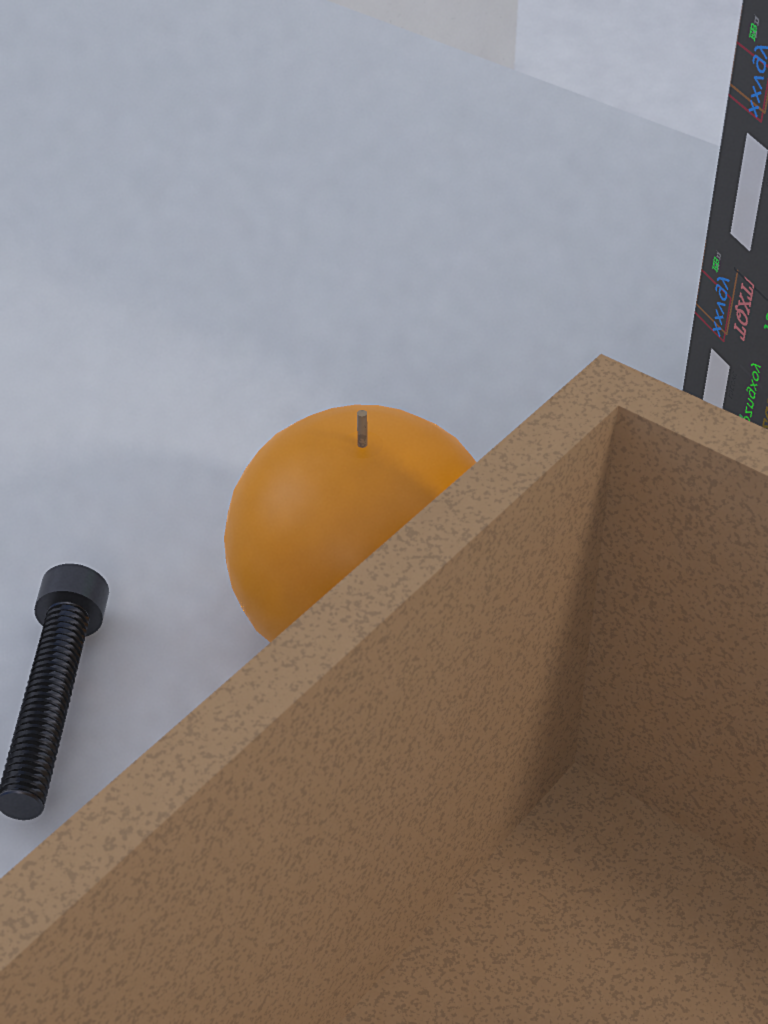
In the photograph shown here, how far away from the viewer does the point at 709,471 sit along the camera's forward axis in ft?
1.126

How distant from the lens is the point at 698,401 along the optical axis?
0.350m

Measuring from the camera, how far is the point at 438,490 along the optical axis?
1.369ft

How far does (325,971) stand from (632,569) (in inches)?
4.30

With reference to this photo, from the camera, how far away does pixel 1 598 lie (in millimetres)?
476

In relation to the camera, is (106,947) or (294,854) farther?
(294,854)

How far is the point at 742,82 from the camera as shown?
42.4 cm

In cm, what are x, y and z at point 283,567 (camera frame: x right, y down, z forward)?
(-2.5, 1.4, 41.4)

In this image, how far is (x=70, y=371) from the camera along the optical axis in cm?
55.1

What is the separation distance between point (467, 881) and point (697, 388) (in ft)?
0.546

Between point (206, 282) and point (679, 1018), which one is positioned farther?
point (206, 282)

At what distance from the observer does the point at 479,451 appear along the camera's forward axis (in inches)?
20.54

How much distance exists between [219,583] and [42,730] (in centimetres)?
7.7

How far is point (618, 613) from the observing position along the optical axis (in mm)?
386

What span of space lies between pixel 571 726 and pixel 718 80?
190.5 centimetres

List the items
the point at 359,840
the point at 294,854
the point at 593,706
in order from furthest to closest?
the point at 593,706 → the point at 359,840 → the point at 294,854

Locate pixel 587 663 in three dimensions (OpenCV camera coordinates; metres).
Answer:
(0.049, 0.036, 0.404)

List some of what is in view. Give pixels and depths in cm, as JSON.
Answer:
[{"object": "bolt", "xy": [50, 684], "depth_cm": 43.3}]
